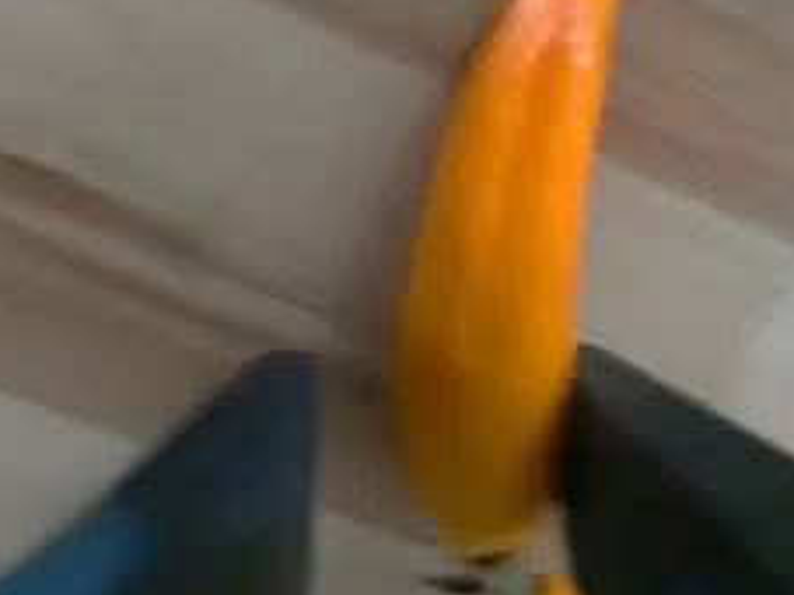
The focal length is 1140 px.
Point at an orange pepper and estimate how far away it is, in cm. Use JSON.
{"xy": [484, 358], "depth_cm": 9.7}
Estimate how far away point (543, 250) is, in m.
0.096
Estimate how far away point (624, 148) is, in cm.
10.3
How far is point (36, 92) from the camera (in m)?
0.095
